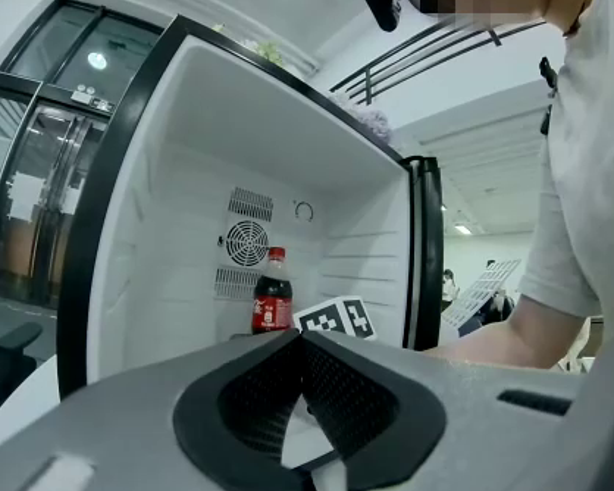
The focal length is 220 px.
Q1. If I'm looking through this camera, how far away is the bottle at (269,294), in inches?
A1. About 13.1 in.

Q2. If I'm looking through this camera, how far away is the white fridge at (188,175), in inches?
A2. About 13.2 in.

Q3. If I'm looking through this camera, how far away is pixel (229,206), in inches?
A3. About 15.0 in.

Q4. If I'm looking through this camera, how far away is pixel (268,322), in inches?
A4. About 12.8 in.

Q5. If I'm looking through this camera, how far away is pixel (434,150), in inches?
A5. About 93.1 in.

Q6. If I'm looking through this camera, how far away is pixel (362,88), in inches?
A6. About 95.6 in.

